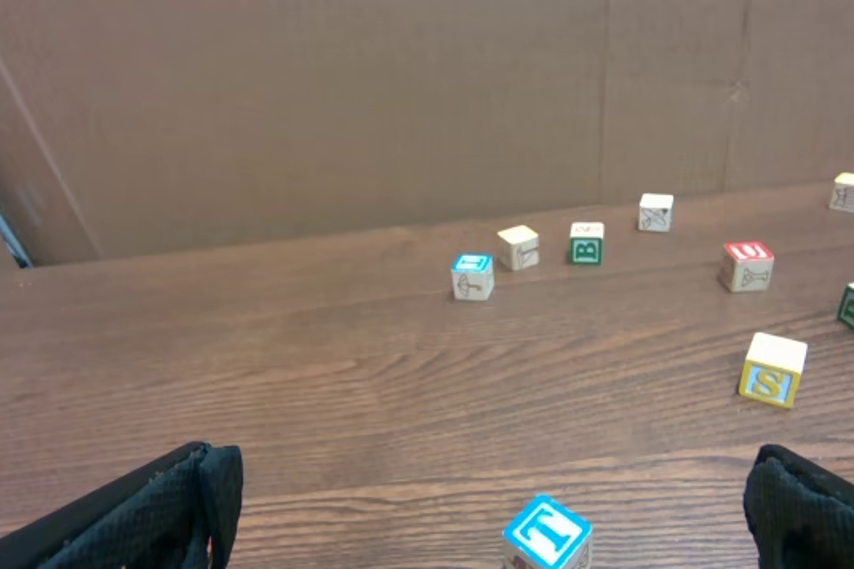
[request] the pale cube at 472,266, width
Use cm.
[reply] I'd estimate 3.5 centimetres.
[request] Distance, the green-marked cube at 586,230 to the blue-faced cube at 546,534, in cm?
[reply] roughly 32.1 centimetres
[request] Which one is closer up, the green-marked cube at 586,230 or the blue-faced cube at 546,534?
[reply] Pretty sure it's the blue-faced cube.
